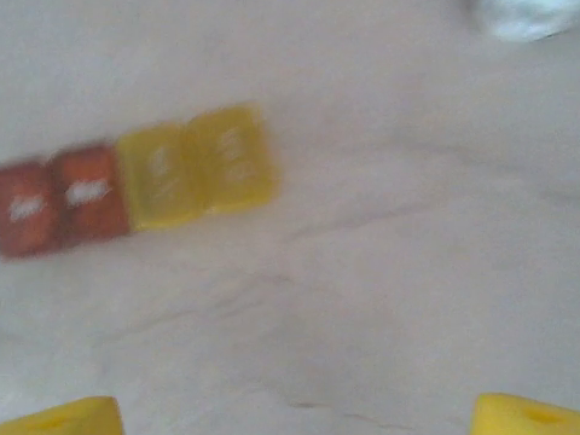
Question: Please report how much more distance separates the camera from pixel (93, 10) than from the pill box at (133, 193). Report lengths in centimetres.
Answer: Roughly 3.7 centimeters.

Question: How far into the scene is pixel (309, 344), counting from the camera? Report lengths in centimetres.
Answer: Maybe 20.4 centimeters.

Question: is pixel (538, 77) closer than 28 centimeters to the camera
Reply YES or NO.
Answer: YES.

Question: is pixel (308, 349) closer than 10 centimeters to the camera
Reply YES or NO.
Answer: NO.

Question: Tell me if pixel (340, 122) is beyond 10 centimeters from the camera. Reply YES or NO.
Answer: YES.

